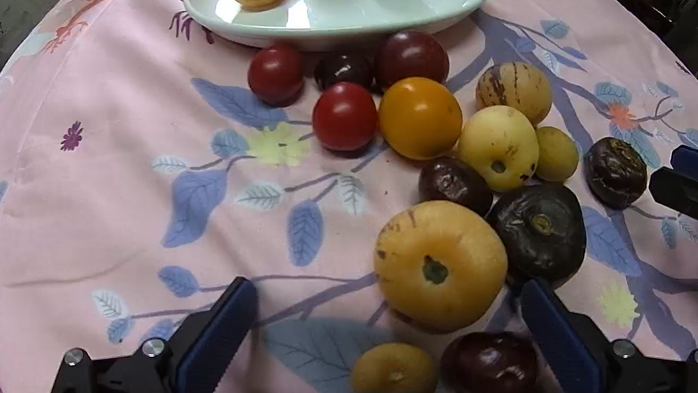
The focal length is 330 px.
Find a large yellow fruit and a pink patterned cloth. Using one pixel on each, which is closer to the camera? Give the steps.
Large yellow fruit: at (439, 260), depth ≈ 10.0 cm
Pink patterned cloth: at (127, 175), depth ≈ 13.8 cm
Compare the depths: 10.0 < 13.8
Closer to the camera: large yellow fruit
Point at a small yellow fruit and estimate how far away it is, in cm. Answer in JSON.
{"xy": [394, 378], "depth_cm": 8.6}
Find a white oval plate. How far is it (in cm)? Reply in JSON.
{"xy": [318, 18], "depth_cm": 21.4}
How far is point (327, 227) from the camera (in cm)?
13.2
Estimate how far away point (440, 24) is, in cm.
18.1
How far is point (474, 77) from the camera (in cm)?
19.6
